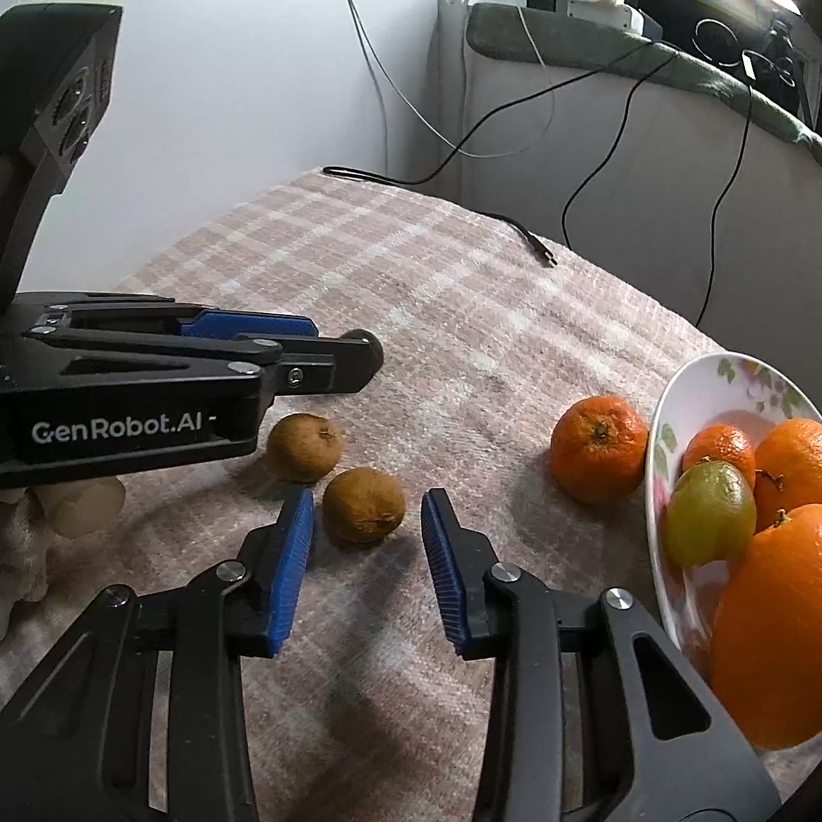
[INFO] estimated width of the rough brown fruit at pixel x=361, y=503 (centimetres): 2.7
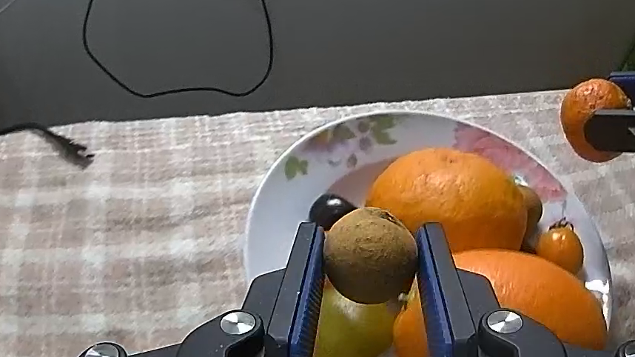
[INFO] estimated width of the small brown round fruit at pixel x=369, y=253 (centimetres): 2.3
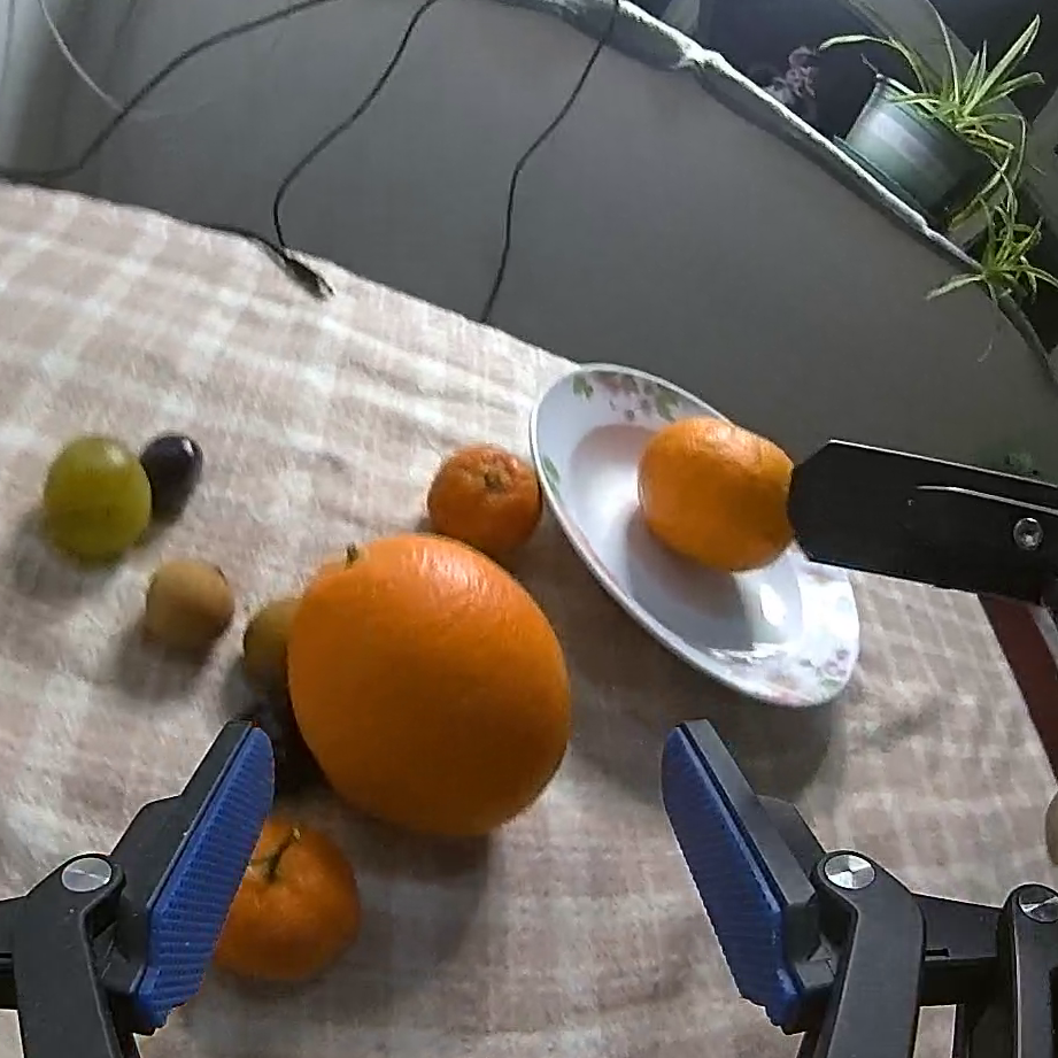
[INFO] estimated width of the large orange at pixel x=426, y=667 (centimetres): 6.3
